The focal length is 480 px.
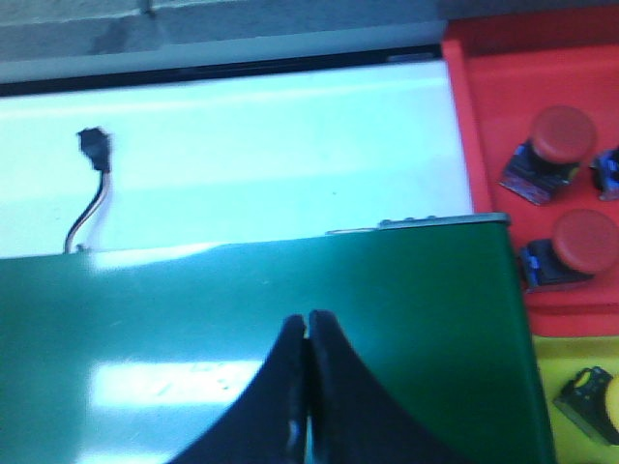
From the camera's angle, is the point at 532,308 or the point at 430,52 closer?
the point at 532,308

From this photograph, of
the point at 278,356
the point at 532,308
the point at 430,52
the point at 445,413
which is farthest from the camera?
the point at 430,52

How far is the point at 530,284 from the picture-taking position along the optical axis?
12.50 inches

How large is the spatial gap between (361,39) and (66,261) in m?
0.274

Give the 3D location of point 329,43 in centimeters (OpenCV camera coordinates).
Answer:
(1.8, -14.5, 38.9)

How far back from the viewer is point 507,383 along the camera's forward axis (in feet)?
0.843

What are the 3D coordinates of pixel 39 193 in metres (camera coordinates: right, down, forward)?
(-0.223, -0.023, 0.401)

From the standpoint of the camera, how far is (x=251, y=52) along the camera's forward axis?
397 millimetres

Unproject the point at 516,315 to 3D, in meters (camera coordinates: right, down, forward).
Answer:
(0.117, 0.053, 0.268)

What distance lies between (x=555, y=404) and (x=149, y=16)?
375mm

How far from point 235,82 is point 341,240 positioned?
0.203 metres

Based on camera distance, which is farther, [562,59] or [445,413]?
[562,59]

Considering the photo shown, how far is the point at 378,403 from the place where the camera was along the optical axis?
0.245ft

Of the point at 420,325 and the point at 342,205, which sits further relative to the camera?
the point at 342,205

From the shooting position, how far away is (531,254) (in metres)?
0.313

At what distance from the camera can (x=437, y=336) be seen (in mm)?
267

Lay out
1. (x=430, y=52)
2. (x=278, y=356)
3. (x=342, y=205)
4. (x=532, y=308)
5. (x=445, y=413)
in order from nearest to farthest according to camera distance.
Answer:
(x=278, y=356) < (x=445, y=413) < (x=532, y=308) < (x=342, y=205) < (x=430, y=52)

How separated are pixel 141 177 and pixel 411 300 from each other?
246mm

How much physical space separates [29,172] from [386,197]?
0.301 meters

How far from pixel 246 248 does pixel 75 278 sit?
10.7 cm

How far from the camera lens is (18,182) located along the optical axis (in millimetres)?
406

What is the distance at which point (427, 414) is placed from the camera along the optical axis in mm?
255

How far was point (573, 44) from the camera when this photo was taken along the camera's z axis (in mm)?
393
